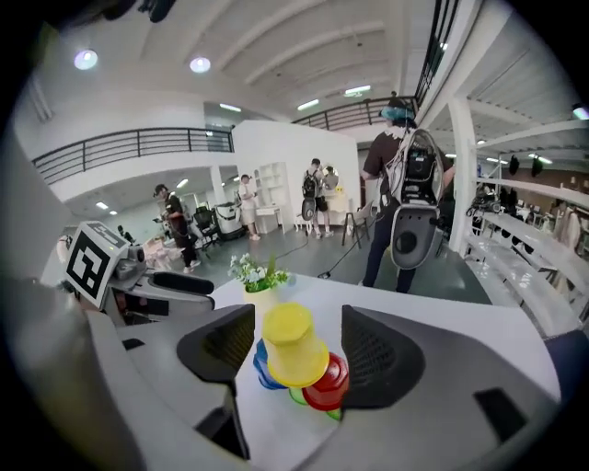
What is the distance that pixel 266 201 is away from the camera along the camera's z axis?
407.1cm

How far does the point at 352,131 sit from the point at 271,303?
505.6 cm

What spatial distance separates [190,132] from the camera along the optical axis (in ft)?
10.078

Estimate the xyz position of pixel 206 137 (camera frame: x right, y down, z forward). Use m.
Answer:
(-2.985, -3.251, 3.507)

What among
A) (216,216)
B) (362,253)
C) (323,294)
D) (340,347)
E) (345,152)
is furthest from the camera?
(216,216)

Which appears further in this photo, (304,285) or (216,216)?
(216,216)

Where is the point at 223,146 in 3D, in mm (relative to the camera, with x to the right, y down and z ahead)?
(-2600, -3139, 4020)

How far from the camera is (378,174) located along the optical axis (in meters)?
0.921

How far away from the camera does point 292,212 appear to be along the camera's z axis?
3.936 m

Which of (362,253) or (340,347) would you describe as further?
(362,253)

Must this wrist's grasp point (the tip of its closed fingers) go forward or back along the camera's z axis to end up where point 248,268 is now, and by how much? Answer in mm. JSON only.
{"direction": "forward", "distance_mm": 307}

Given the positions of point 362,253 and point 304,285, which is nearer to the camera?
point 304,285

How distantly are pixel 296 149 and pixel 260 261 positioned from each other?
2899mm

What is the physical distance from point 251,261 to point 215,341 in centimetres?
38.6

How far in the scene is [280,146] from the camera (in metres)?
3.393

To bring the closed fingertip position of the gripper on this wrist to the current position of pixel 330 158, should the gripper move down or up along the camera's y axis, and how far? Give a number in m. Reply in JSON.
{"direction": "up", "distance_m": 1.924}

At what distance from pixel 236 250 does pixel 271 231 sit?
1262 millimetres

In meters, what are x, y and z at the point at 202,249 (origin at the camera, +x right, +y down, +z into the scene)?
(-2.544, 0.341, 3.272)

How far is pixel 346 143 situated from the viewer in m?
2.772

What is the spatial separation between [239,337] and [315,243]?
285.5 centimetres

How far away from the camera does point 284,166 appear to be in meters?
3.549

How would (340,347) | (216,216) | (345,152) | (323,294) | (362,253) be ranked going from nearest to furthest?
1. (340,347)
2. (323,294)
3. (362,253)
4. (345,152)
5. (216,216)

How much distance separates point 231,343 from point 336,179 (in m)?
3.504

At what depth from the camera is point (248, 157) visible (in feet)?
12.744

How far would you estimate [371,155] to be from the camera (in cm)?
88.4

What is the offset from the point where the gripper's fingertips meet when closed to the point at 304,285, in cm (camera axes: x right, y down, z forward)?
(3.0, 13.2, 40.6)

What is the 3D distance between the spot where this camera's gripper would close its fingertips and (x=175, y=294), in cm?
12.9
